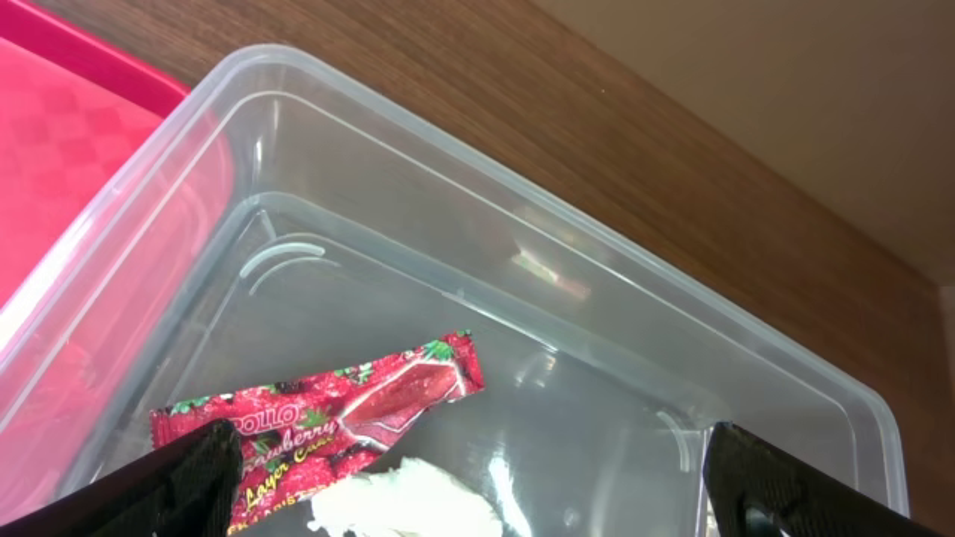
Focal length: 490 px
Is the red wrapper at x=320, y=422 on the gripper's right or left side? Left
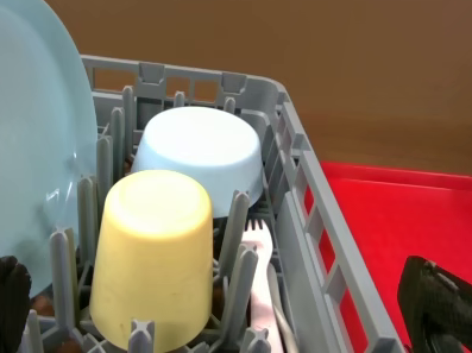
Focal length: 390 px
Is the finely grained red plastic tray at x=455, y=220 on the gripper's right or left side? Right
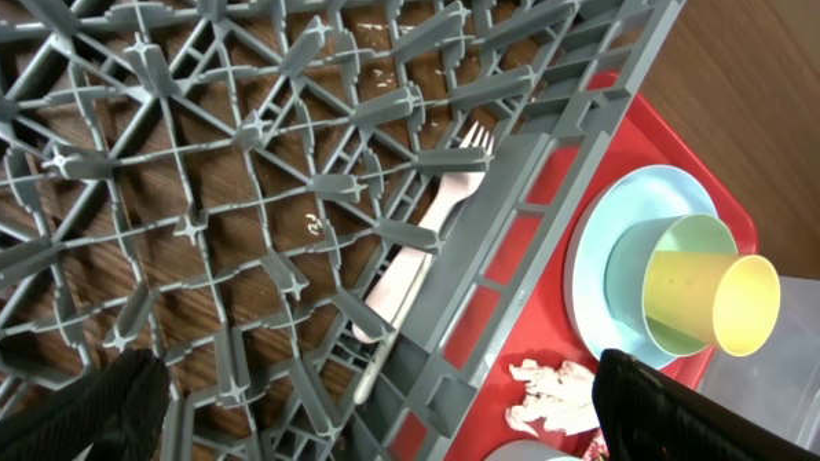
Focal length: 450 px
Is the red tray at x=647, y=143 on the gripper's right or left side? Right
